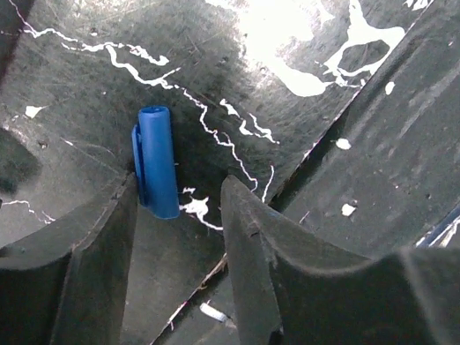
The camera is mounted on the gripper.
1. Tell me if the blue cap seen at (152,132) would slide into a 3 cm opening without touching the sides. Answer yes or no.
Yes.
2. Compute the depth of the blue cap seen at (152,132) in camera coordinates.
That's 13.5 cm.
